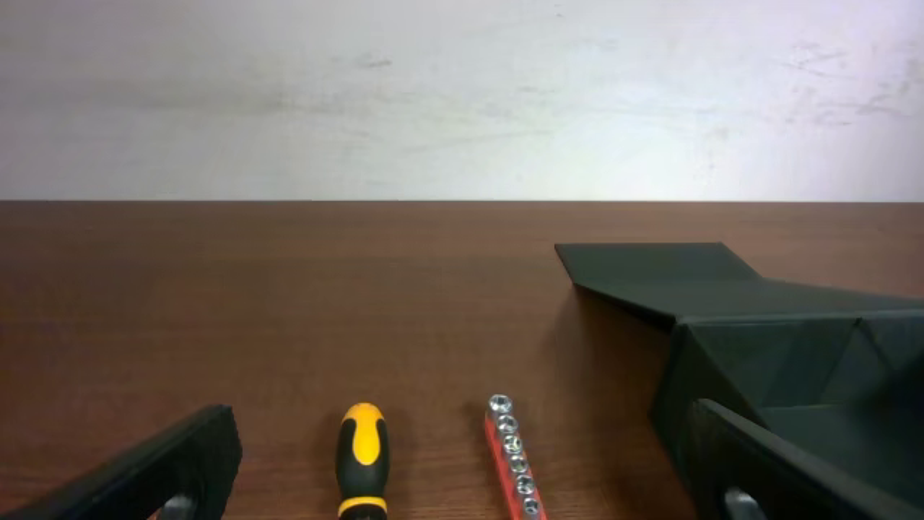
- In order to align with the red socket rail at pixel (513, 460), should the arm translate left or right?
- Looks like right.
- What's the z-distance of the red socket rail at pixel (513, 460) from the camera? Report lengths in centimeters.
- It's about 26 cm away.
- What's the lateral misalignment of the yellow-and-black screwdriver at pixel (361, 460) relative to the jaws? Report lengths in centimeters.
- Close to 6 cm left.
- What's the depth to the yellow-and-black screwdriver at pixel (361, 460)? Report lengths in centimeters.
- Roughly 25 cm from the viewpoint.
